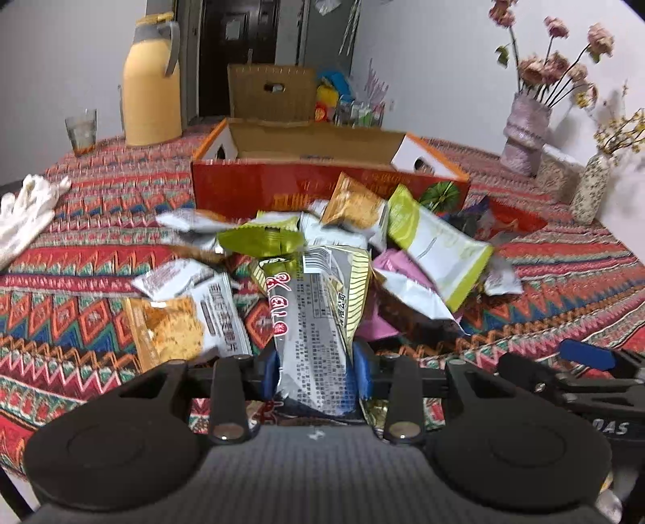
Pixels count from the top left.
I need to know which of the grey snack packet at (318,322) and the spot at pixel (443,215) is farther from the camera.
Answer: The spot at pixel (443,215).
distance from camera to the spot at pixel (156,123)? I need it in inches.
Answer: 20.9 in or so.
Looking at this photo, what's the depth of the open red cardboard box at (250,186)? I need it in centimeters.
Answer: I'd estimate 30.1 cm.
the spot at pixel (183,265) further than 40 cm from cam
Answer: No.
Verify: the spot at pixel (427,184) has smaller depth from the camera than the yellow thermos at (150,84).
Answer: Yes.
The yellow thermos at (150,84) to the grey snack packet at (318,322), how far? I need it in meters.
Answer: Around 0.639 m.
